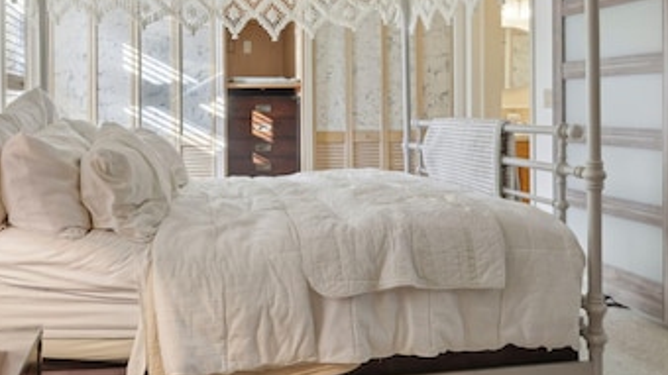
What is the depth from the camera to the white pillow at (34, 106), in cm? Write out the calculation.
Edge pixels: (2, 113), (45, 90)
Actual size parallel to the image plane ≈ 20.9 cm
Size in pixels = √((45 - 2)² + (113 - 90)²) = 49 px
Focal length ≈ 660 px
Distance from the camera = focal length · actual size / size in pixels = 660 · 20.9 / 49 = 281.5 cm
